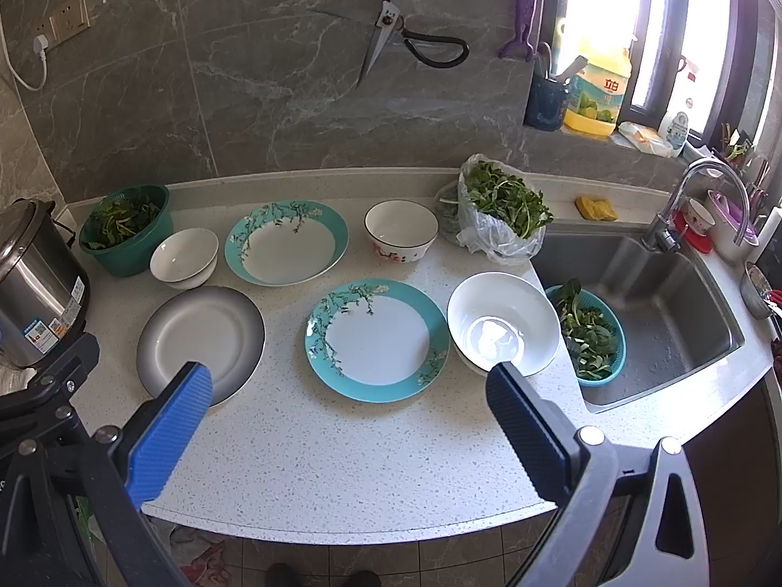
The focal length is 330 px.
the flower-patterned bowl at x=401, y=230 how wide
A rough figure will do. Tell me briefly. It's about 11 cm across.
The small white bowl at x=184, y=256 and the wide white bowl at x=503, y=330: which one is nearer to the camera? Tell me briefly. The wide white bowl is closer.
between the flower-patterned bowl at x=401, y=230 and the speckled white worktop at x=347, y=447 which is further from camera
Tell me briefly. The farther one is the flower-patterned bowl.
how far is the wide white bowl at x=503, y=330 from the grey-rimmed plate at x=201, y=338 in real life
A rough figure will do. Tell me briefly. About 42 cm.
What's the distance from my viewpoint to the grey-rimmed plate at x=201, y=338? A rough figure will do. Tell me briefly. Depth: 43 cm.
